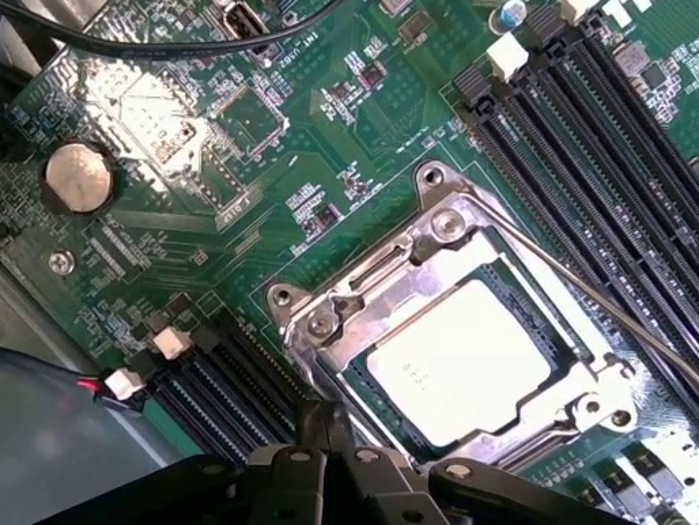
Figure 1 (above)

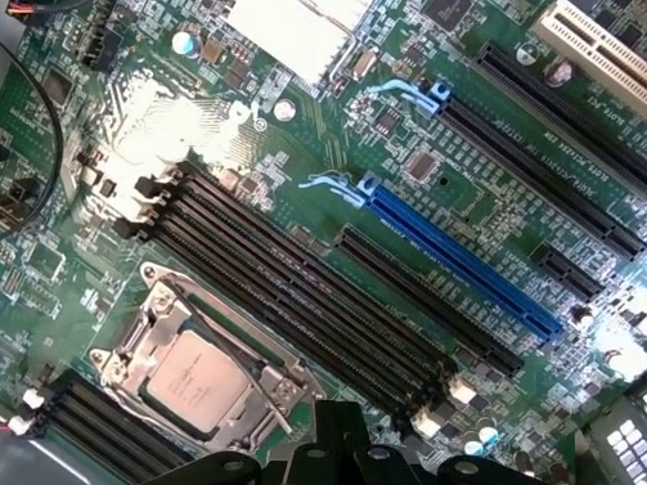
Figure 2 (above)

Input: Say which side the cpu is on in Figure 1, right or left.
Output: Right
